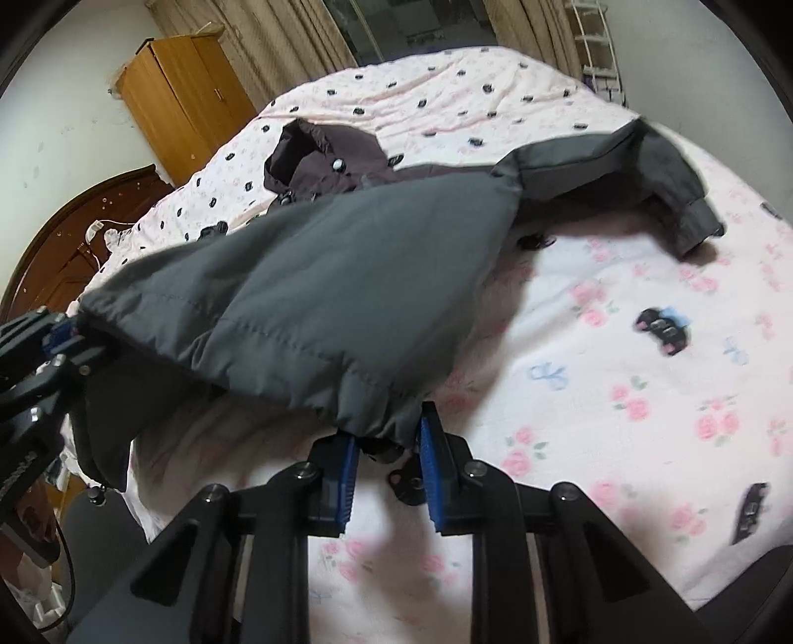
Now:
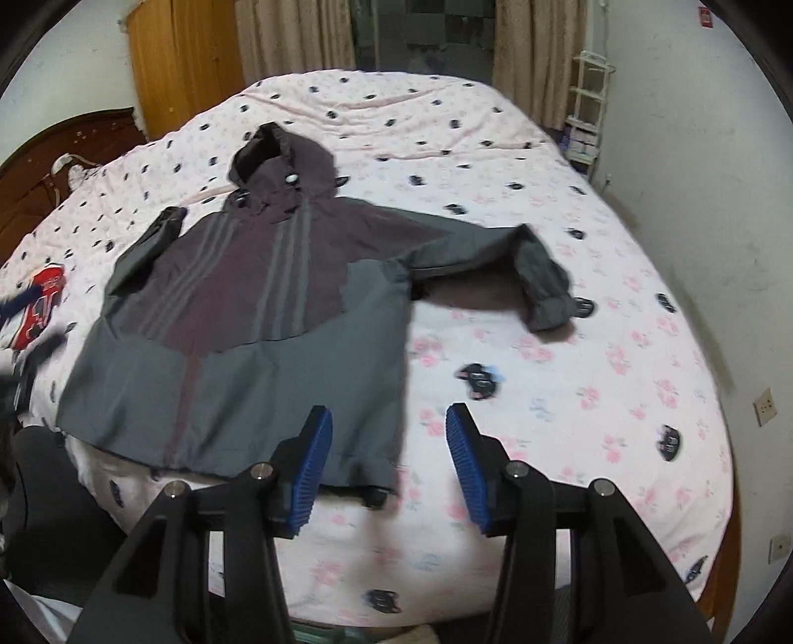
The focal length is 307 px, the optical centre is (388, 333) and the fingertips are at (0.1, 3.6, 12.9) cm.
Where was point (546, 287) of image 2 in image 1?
[689, 187]
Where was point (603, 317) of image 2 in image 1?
[735, 232]
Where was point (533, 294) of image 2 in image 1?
[675, 201]
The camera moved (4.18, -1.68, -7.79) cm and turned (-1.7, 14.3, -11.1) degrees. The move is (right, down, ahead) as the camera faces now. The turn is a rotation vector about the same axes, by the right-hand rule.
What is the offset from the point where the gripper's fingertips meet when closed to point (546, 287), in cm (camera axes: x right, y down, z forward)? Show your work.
In image 1: (689, 187)
Lens distortion: too large to triangulate
Estimated depth ≈ 22.2 cm
Right of the camera ≈ 12.8 cm
Down from the camera ≈ -3.8 cm
Offset = (right, down, depth) - fingertips = (12.8, -3.8, 22.2) - (0.1, 3.6, 12.9) = (12.7, -7.4, 9.3) cm
Would the fingertips close on that exact spot? no
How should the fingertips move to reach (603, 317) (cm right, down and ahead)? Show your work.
In image 1: (735, 232)
Lens distortion: too large to triangulate
Estimated depth ≈ 25.1 cm
Right of the camera ≈ 21.5 cm
Down from the camera ≈ -1.6 cm
Offset = (right, down, depth) - fingertips = (21.5, -1.6, 25.1) - (0.1, 3.6, 12.9) = (21.4, -5.2, 12.2) cm
Would the fingertips close on that exact spot? no
